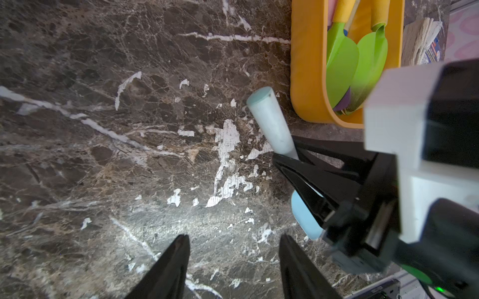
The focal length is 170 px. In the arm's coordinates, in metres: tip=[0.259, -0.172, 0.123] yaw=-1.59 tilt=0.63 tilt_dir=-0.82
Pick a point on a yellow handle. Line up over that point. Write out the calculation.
Yellow handle: at (381, 22)
Spot straight below the gripper: (189, 191)
Error right in the picture ≈ 0.238 m
Error up in the picture ≈ 0.201 m
Picture right, in the arm's axes = (cos(yaw), sin(yaw)) = (cos(-1.59), sin(-1.59)) = (-0.019, -1.000)
Picture up, in the arm's axes = (-sin(yaw), cos(yaw)) = (1.000, -0.019)
Move = error right × picture right + error up × picture up = 0.238 × (-0.019, -1.000) + 0.201 × (1.000, -0.019) = (0.196, -0.242) m
Goal = tip + move = (0.259, -0.172) + (0.196, -0.242) = (0.455, -0.414) m
Distance to move = √(0.196² + (-0.242)²) = 0.311 m
Lined up already (within 0.02 m)? 0.311 ≥ 0.02, so no
